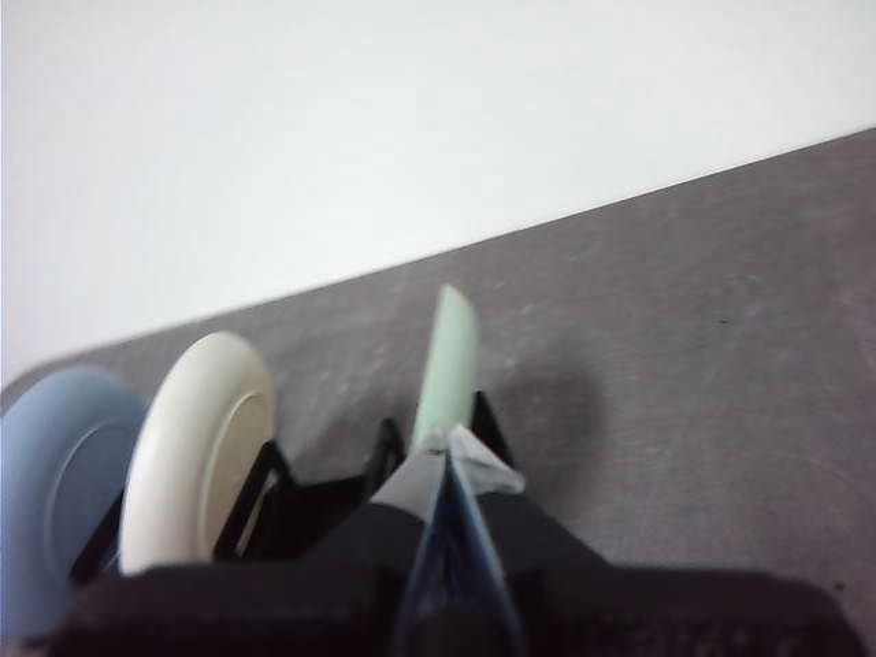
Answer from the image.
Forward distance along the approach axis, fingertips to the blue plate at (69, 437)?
Approx. 10.0 inches.

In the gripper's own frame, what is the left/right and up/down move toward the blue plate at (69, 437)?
Left by 10.2 inches / down by 6.0 inches.

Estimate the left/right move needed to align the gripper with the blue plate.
Left by 10.2 inches.

